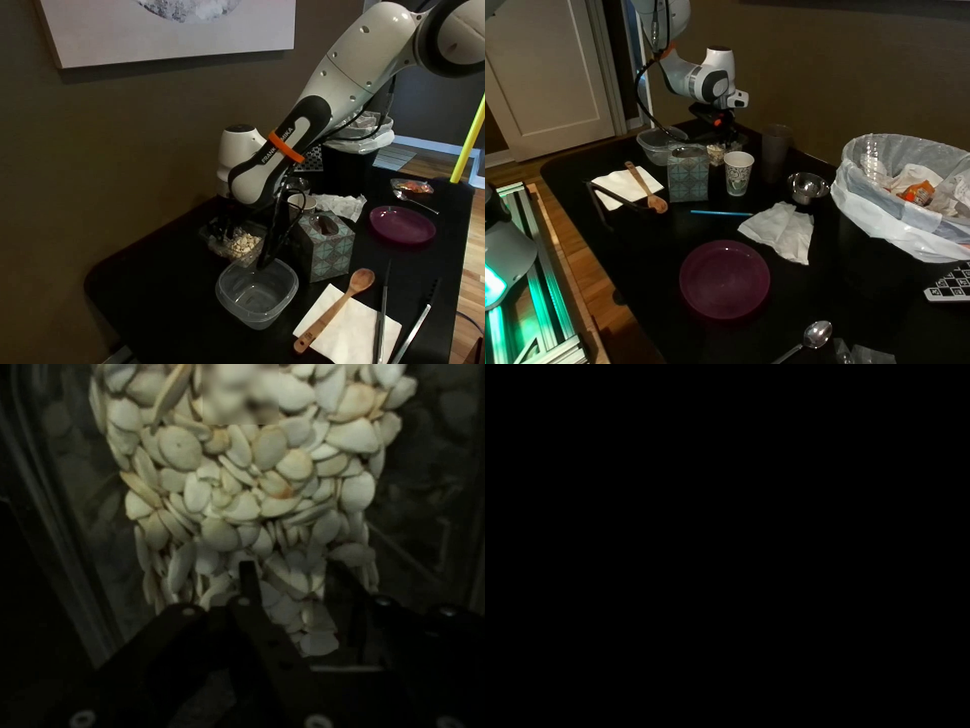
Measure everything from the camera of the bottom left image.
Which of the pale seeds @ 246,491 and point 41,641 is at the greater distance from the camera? point 41,641
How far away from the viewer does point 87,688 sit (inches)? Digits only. 3.4
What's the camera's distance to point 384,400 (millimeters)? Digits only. 127
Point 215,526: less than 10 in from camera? Yes.
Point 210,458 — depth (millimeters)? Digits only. 132
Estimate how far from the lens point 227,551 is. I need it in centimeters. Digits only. 14.8
